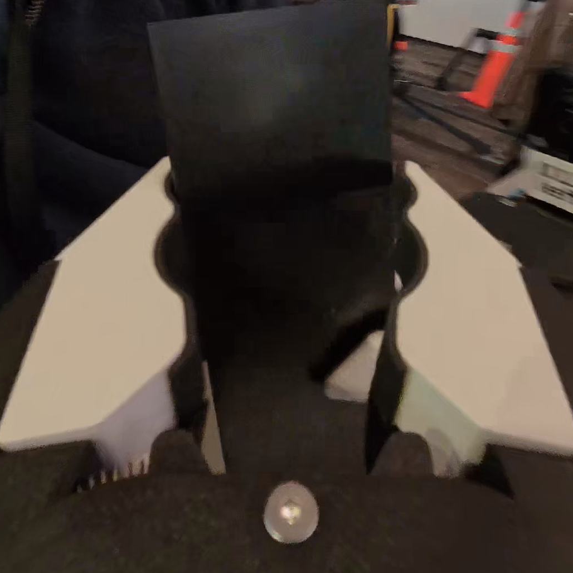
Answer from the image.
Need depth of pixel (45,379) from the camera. Close to 3 inches.
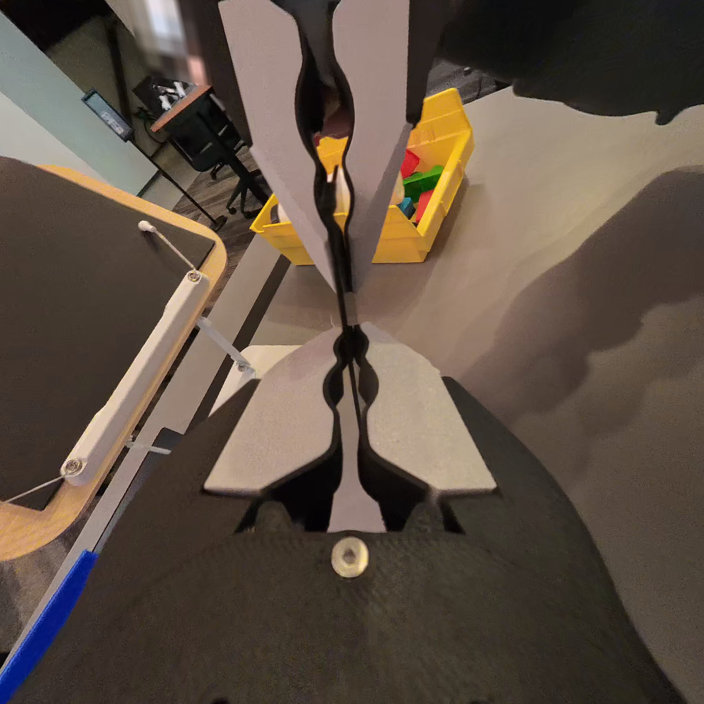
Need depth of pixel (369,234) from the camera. Close to 5 inches.
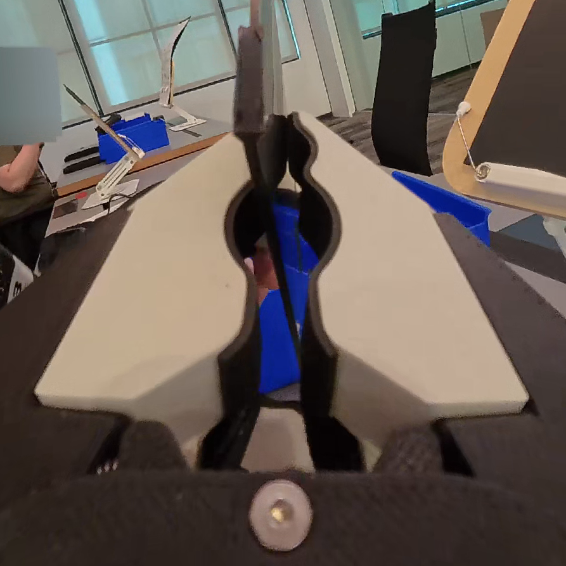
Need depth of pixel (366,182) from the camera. Close to 4 inches.
